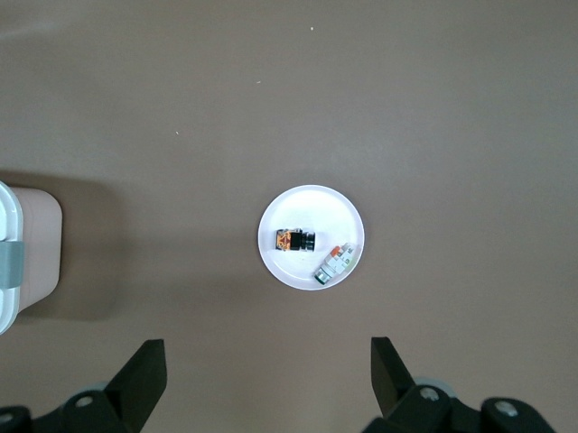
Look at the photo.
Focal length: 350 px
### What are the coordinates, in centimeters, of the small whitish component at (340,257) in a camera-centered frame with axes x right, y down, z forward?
(8.3, 6.7, 59.6)

